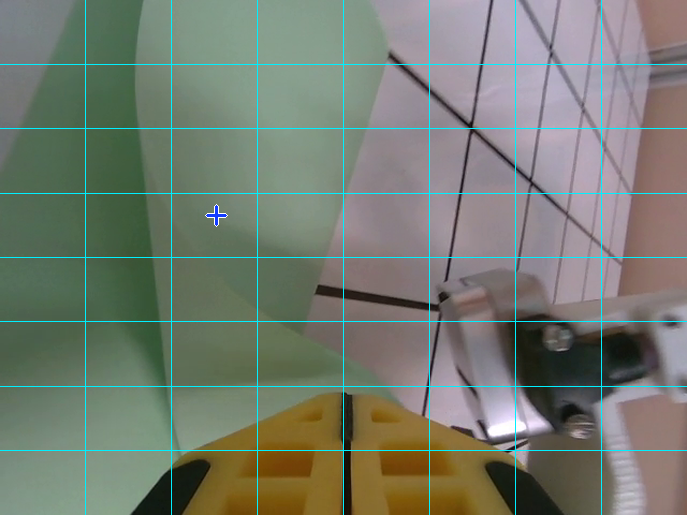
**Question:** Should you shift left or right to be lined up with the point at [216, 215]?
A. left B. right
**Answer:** A

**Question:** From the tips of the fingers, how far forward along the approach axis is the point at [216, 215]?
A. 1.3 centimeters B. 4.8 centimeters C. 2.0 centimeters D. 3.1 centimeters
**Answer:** B

